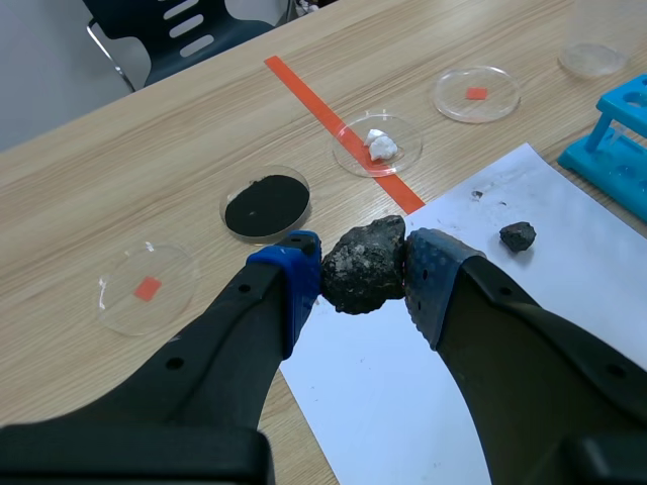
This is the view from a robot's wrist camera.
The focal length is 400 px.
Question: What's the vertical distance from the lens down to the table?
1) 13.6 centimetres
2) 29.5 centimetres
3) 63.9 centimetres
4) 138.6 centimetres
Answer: 2)

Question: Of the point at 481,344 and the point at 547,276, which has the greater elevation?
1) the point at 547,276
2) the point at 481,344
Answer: 2)

